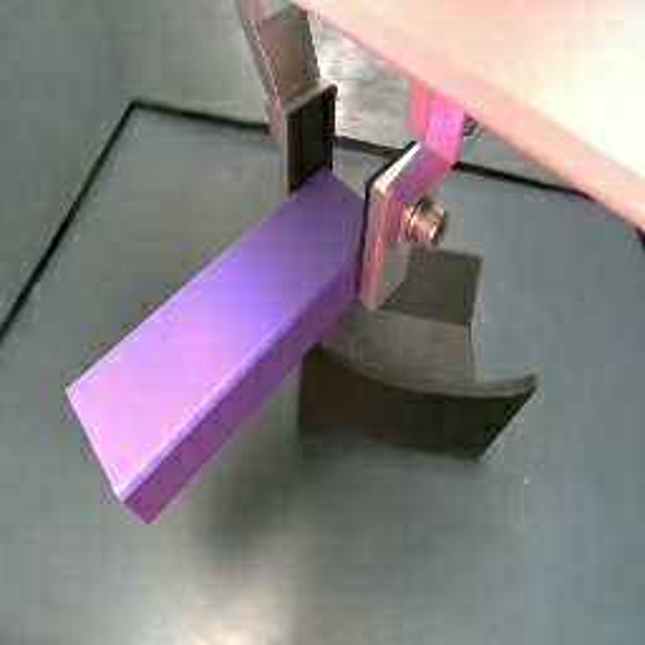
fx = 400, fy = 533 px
Depth comparison of the spot at 308,124 and the spot at 621,522: the farther is the spot at 621,522.
The spot at 532,464 appears at a camera distance of 25.8 cm.
The distance between the lens and the spot at 306,545 is 22.7 cm.
Judging by eye, the spot at 298,517 is 23.3 cm from the camera.
Between the spot at 172,444 and the spot at 616,248, the object deeper in the scene is the spot at 616,248.
distance from the spot at 308,124 to the spot at 616,248 is roughly 34.6 cm
